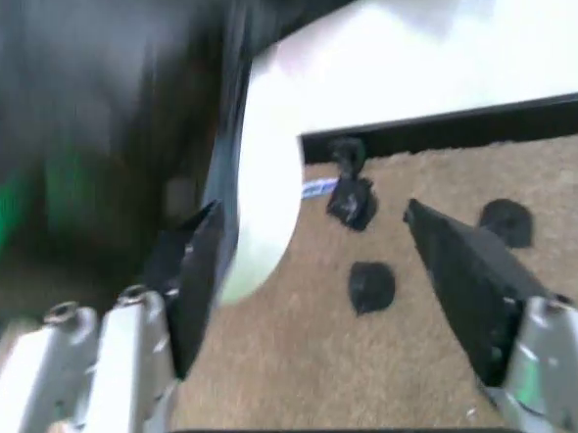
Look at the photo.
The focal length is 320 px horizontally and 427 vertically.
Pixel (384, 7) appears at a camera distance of 41.3 cm.
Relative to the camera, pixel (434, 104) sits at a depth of 47.6 cm.
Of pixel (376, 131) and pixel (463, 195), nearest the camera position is pixel (463, 195).
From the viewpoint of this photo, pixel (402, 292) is 41.5 cm away.
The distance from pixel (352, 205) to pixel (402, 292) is 13.3 cm.
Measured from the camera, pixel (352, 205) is 50.3 cm away.
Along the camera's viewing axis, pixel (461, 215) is 43.8 cm out.
